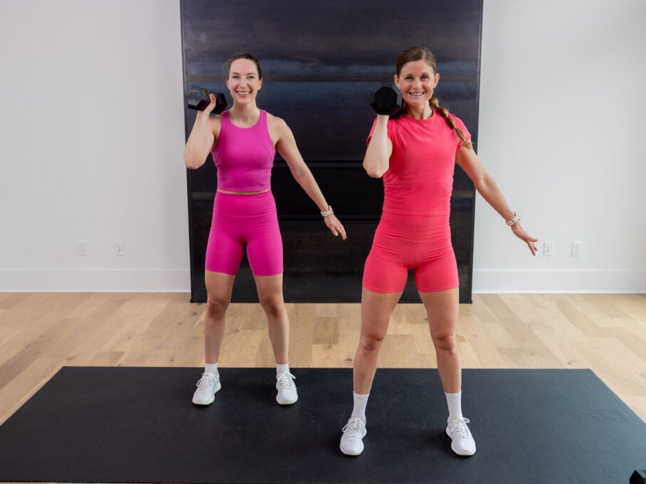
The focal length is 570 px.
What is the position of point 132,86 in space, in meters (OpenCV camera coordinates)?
(-1.40, -1.15, 4.16)

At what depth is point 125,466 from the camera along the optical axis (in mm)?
2078

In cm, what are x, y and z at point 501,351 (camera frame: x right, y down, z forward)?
(102, 62, 322)

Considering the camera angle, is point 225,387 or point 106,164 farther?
point 106,164

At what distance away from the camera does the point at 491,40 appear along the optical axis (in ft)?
13.4

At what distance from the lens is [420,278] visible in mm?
2067

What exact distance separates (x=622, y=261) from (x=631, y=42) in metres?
1.63

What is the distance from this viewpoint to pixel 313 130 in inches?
157

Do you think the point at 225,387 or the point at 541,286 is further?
the point at 541,286

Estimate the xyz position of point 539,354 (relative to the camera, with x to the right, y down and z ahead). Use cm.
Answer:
(121, 63, 317)

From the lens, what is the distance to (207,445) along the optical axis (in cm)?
222

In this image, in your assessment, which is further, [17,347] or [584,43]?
[584,43]

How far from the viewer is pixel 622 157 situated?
4255mm

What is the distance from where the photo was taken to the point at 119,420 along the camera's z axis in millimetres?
2413

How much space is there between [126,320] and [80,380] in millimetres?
969

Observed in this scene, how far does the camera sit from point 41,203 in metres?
4.32

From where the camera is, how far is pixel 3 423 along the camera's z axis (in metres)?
2.38

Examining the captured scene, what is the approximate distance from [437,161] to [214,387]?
1467 millimetres

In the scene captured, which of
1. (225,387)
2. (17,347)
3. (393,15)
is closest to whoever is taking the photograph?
(225,387)

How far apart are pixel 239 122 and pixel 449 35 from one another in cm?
212

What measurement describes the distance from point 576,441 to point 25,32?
4.32 metres

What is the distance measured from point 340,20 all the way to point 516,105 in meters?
1.43

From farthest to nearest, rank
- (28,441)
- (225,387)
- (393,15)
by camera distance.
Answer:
(393,15) > (225,387) > (28,441)
